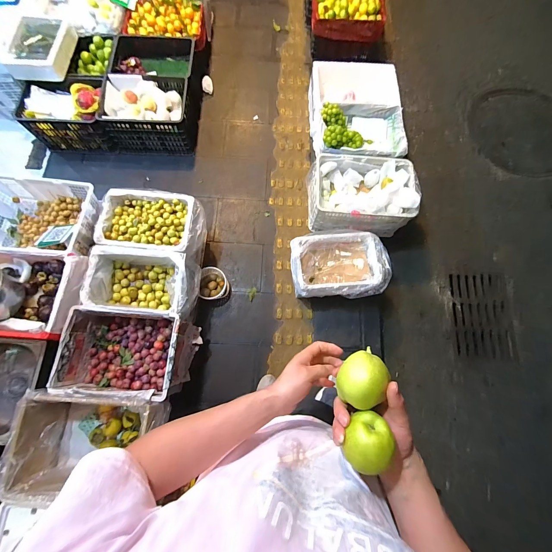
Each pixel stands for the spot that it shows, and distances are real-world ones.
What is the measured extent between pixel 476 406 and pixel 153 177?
100.99 inches

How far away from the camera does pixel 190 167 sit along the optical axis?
193.5cm

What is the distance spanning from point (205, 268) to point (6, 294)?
84.1cm

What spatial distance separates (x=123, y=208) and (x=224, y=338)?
86.2cm

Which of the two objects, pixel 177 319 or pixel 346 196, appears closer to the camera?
pixel 177 319

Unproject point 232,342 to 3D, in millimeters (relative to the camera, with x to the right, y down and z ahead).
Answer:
(-247, 379, 1552)

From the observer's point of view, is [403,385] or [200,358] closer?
[200,358]

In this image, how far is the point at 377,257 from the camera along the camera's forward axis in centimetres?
143.8

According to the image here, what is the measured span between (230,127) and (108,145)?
83.1cm

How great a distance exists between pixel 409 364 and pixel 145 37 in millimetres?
2834

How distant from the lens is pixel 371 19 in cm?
197.8

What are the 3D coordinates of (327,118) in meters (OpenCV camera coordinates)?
(0.314, -0.950, 1.647)

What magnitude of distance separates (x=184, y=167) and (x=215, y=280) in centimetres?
92.1

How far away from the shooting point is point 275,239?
1.730 m

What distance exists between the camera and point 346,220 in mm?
1603

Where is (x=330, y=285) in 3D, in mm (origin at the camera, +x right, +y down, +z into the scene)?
(276, 47, 1390)

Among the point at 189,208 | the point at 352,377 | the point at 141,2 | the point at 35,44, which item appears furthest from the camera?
the point at 141,2

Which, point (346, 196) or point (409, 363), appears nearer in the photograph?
point (346, 196)

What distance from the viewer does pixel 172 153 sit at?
186.0 centimetres

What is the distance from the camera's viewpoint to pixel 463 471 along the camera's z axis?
159.7 centimetres

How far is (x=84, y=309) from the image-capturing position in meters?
1.195

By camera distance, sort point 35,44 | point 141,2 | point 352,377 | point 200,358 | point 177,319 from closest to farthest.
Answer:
point 352,377 < point 177,319 < point 200,358 < point 35,44 < point 141,2

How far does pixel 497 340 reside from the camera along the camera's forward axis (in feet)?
5.704
